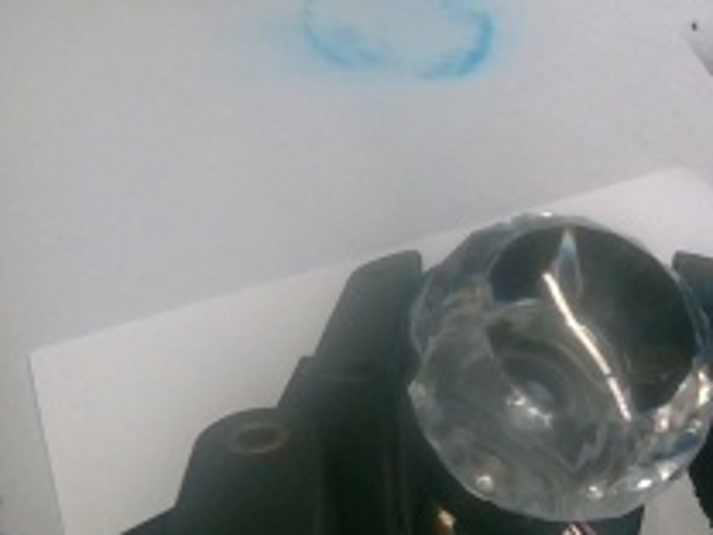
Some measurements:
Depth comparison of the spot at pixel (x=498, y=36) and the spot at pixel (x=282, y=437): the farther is the spot at pixel (x=498, y=36).
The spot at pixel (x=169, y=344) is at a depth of 14.7 cm.
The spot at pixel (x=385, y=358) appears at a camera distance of 8.0 cm.
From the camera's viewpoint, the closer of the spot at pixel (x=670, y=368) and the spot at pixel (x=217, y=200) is the spot at pixel (x=670, y=368).
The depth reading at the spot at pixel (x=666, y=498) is 12.9 cm.
